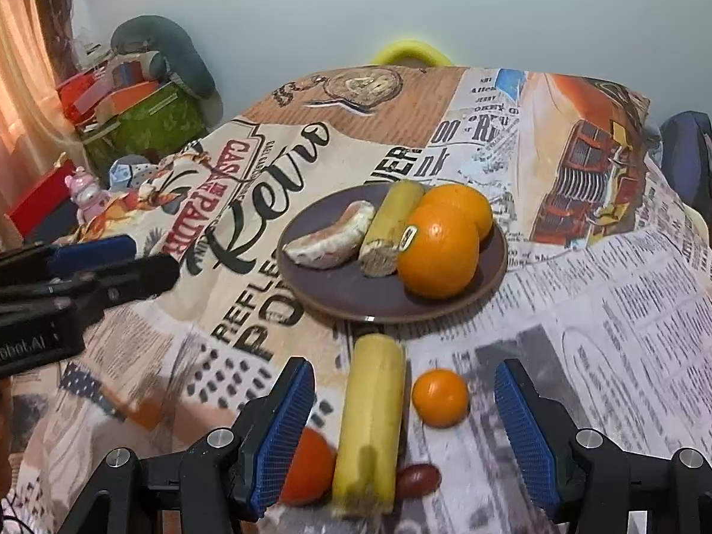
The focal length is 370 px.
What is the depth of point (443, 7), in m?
1.008
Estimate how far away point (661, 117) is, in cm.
107.6
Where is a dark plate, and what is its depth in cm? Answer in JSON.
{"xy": [341, 292], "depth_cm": 27.9}
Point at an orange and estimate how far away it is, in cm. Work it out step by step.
Location: (437, 260)
Endpoints: (431, 298), (446, 206)
Apparent size = √((446 - 431)² + (298 - 206)²) = 93 px
True size ≈ 6.2 cm
Distance from the camera = focal length · true size / apparent size = 370 · 6.2 / 93 = 24.7 cm
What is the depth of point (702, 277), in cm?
25.3
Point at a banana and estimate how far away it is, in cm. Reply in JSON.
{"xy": [381, 244], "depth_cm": 27.9}
